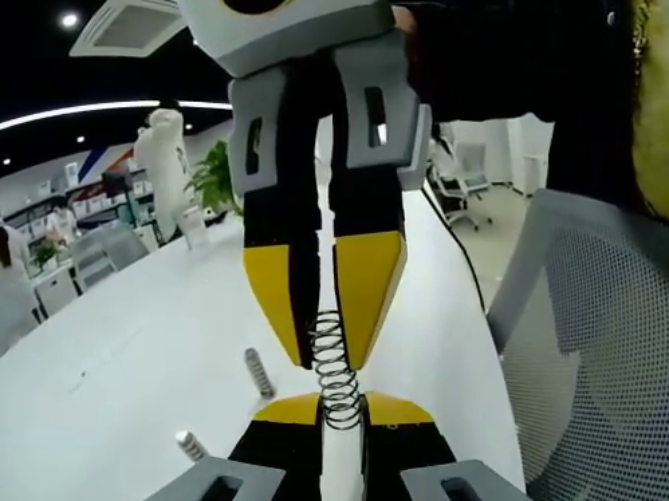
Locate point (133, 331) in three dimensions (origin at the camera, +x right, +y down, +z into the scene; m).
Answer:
(-0.387, 0.148, 0.428)

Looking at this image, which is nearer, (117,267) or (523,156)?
(117,267)

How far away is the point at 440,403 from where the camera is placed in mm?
208

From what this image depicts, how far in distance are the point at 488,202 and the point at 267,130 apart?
453.3 centimetres

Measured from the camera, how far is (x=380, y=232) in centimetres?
8.7

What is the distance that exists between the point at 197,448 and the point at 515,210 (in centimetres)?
416.8

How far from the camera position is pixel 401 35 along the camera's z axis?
0.089 metres

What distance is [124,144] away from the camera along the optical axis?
4540mm

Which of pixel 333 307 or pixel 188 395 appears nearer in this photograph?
pixel 188 395

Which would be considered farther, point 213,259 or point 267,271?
point 213,259

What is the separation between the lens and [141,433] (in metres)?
0.204

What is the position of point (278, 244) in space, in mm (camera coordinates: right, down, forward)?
(-20, -2, 100)

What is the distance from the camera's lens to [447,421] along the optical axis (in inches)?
7.43

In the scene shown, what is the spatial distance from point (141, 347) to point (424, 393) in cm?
43.2

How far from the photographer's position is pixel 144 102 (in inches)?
132.91

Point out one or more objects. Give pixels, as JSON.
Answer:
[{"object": "small coil spring", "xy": [334, 381]}]

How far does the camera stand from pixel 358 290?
0.089 m

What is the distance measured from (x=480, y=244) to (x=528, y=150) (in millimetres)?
2467
